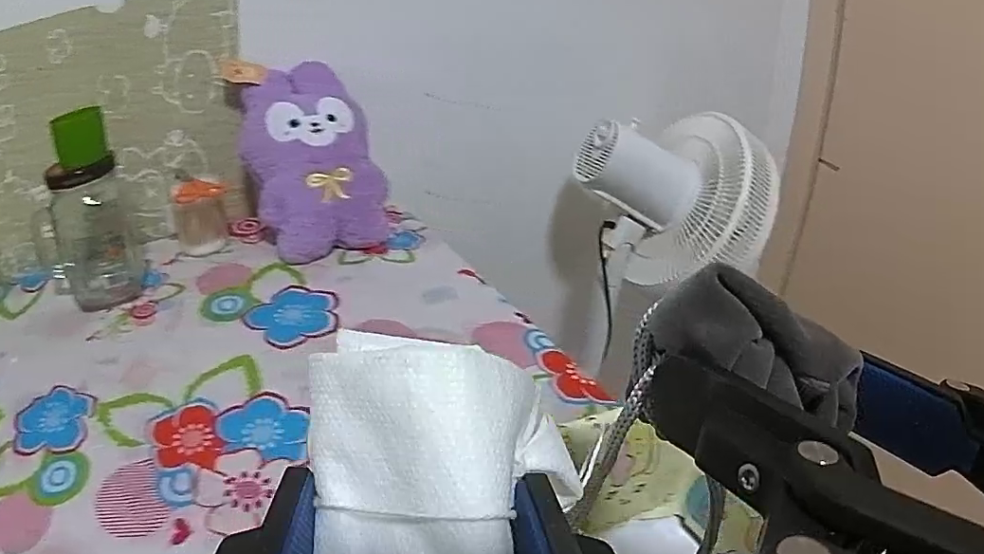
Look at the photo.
<question>From what you can see, is the purple plush narrow enough to fit between fingers opened to 22cm?</question>
<answer>yes</answer>
<question>Seen in the photo, is the purple plush positioned left or right of the green lid?</question>
<answer>right</answer>
